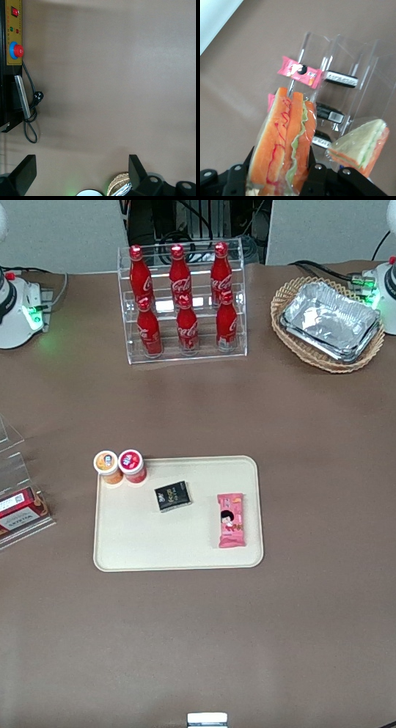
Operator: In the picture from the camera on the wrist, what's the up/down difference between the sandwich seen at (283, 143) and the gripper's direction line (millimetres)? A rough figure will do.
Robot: up 19
